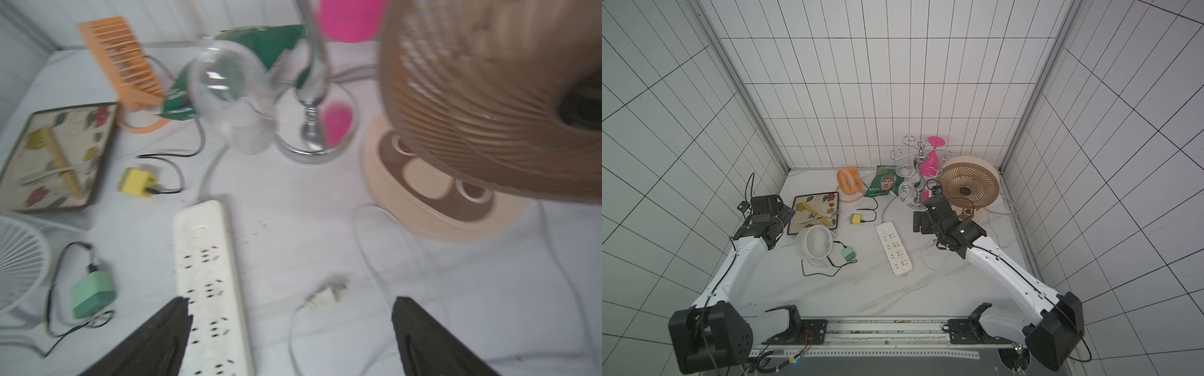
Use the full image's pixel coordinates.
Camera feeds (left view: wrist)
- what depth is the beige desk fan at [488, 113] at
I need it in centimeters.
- 14.2 cm
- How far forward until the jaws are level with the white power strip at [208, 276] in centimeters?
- 14.1 cm
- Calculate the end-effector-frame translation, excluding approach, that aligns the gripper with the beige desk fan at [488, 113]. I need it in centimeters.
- right: 12.9 cm and up: 6.6 cm
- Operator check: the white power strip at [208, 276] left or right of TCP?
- left
